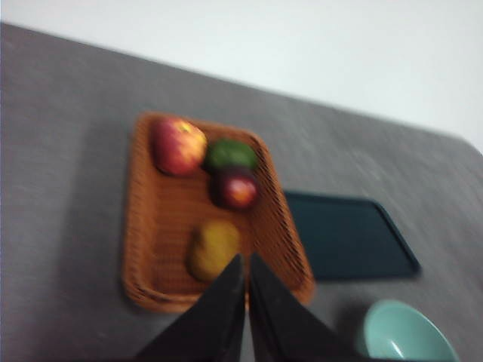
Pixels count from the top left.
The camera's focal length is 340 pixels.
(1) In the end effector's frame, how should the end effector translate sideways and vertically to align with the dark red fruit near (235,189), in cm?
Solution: left 1.6 / down 9.2
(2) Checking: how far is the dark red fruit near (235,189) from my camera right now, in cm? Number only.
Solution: 43.7
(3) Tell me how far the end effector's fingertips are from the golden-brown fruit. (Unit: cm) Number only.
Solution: 24.4
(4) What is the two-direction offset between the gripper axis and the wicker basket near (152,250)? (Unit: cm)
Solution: left 10.6 / down 13.3
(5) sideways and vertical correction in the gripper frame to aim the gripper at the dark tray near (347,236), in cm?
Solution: right 15.7 / down 19.9
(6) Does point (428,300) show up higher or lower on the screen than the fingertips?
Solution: lower
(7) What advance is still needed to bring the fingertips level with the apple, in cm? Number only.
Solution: 32.1
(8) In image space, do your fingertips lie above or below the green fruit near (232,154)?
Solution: below
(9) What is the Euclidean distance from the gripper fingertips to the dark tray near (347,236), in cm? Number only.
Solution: 44.9
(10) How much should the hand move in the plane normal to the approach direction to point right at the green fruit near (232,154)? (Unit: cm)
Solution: left 2.2 / down 6.2
